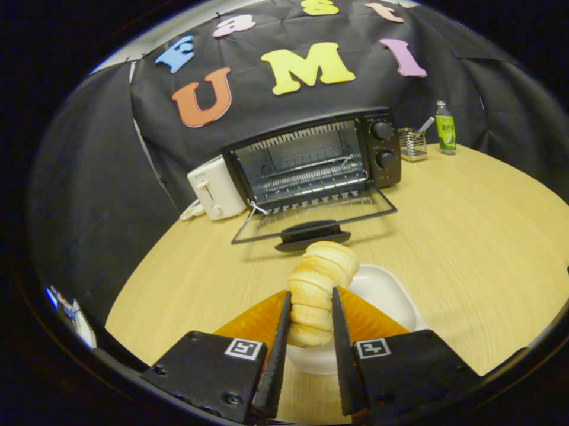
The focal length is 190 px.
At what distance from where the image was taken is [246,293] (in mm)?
247

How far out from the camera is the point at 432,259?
180 mm

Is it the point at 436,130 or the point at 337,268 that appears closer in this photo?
the point at 337,268

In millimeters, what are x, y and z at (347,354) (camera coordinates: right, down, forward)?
(24, 72, 57)

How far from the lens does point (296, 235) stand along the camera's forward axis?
0.277 m

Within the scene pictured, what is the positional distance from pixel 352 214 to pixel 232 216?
1.010 ft

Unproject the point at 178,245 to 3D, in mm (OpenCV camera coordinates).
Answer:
(-298, 101, 462)

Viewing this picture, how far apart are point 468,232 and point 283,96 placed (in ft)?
2.596

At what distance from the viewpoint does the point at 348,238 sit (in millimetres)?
260

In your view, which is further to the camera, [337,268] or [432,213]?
[432,213]

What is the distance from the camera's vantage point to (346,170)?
41.6 cm

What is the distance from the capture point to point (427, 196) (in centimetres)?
29.3

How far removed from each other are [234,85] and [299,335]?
0.931 metres

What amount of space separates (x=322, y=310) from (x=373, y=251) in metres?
0.157

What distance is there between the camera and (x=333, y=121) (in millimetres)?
289

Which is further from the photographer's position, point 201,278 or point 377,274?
point 201,278

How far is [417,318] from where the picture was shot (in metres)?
0.120

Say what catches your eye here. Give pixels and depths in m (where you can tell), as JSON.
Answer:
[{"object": "white pop-up toaster", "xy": [216, 188], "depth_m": 0.437}, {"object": "wooden table", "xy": [492, 225]}, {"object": "small wire holder", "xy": [413, 144]}, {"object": "black toaster oven", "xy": [314, 160], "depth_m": 0.557}, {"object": "green-labelled bottle", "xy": [446, 128], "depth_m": 0.360}, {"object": "white plate", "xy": [388, 293], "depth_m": 0.170}]
